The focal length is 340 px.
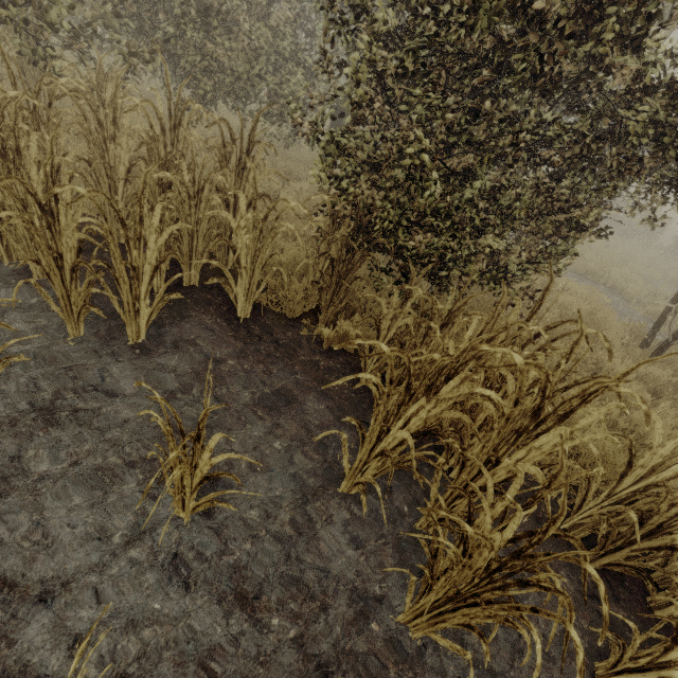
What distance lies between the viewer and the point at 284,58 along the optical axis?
293 inches

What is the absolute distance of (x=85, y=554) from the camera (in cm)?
201

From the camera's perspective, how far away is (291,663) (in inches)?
76.1

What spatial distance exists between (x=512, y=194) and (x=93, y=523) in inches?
189

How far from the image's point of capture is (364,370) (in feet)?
12.2

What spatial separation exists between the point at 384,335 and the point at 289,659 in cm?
250

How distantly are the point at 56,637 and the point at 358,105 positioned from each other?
424cm

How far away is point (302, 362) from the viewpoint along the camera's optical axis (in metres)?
3.79

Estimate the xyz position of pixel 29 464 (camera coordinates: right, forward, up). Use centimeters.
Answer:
(-206, 226, -84)

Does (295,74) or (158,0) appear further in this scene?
(295,74)

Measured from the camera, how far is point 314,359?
3893mm

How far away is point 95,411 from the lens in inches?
105

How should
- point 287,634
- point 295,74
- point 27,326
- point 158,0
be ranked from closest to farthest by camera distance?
1. point 287,634
2. point 27,326
3. point 158,0
4. point 295,74

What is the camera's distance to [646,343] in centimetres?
662

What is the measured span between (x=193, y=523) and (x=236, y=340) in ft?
6.20

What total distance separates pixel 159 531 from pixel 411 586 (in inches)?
63.6

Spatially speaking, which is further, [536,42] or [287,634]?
[536,42]

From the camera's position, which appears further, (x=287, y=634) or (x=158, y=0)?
(x=158, y=0)

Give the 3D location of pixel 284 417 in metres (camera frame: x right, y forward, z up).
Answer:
(-0.51, 3.17, -0.74)

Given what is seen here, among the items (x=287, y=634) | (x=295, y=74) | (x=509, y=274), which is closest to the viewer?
(x=287, y=634)

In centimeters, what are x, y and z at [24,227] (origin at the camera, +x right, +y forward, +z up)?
(-211, 228, 75)

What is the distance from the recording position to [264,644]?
1.96 meters

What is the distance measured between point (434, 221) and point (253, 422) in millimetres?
2563
